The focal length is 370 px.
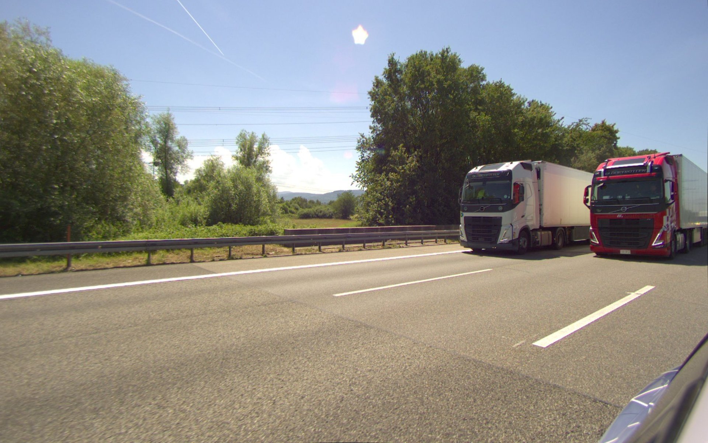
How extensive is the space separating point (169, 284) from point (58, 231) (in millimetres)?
9395

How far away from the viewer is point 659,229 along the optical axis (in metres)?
13.1

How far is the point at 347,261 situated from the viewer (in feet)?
41.0

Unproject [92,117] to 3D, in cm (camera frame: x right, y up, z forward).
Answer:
(-995, 369, 1416)

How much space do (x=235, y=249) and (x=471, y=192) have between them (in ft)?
36.2

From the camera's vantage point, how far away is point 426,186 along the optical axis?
27976 millimetres

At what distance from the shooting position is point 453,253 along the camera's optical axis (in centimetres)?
1488

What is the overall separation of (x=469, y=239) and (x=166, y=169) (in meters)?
38.9

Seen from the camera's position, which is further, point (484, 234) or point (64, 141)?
point (484, 234)

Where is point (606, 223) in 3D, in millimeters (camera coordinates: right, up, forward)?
(10071, -225, 14309)

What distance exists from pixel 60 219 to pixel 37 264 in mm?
3746

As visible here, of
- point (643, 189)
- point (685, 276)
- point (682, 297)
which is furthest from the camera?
point (643, 189)

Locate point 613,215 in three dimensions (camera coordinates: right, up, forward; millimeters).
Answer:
(10204, 82, 14115)

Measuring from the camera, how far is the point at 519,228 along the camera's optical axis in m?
14.9

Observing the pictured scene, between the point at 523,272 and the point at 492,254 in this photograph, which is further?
the point at 492,254

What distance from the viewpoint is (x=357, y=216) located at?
91.1 ft

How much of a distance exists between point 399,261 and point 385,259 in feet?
2.39

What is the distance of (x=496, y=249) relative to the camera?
56.1ft

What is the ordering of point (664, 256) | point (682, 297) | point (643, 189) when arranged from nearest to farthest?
point (682, 297), point (664, 256), point (643, 189)

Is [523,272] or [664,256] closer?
[523,272]

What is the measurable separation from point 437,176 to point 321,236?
15.4 metres

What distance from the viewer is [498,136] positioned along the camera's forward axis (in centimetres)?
3067

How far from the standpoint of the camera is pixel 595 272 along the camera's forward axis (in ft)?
31.7
